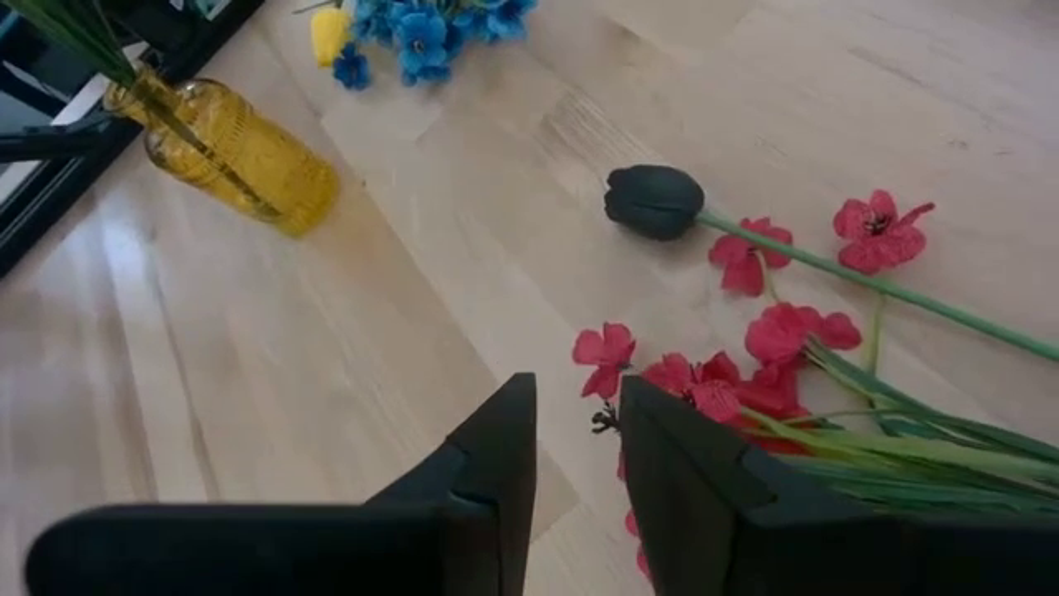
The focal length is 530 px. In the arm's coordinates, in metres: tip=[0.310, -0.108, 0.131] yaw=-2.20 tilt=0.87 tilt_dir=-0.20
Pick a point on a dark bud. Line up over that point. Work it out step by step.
Dark bud: at (654, 199)
Going straight down, the gripper lands at: (702, 461)
Error right in the image ≈ -0.002 m
Error up in the image ≈ 0.112 m
Image right, in the arm's axes = (cos(yaw), sin(yaw)) = (cos(-2.20), sin(-2.20)) = (-0.589, -0.808)
Image up, in the arm's axes = (-sin(yaw), cos(yaw)) = (0.808, -0.589)
Move = error right × image right + error up × image up = -0.002 × (-0.589, -0.808) + 0.112 × (0.808, -0.589) = (0.092, -0.064) m
Target = tip + move = (0.310, -0.108) + (0.092, -0.064) = (0.402, -0.172) m
Length of the move = √(0.092² + (-0.064)²) = 0.112 m
Lined up before moving (within 0.02 m)? 0.112 ≥ 0.02, so no
